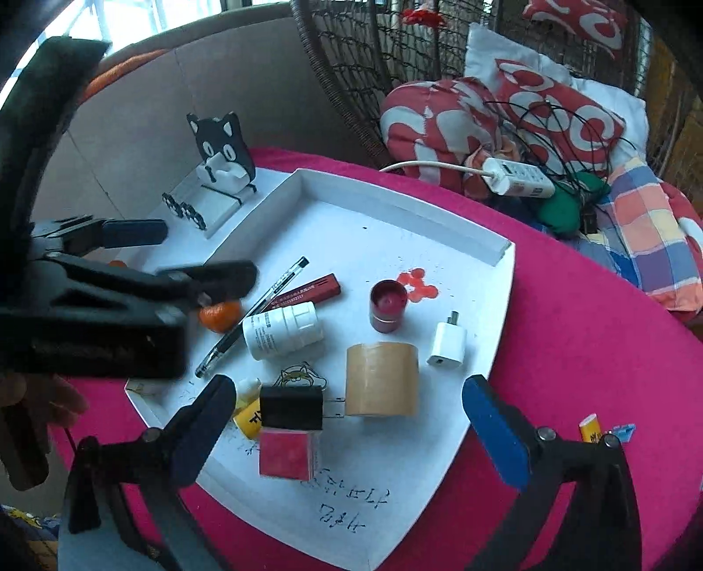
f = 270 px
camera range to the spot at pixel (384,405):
16 centimetres
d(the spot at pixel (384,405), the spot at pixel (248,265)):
11 centimetres
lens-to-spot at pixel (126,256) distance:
30 centimetres
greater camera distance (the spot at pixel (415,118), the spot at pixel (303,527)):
the spot at pixel (415,118)
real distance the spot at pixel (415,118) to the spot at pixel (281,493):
44 centimetres
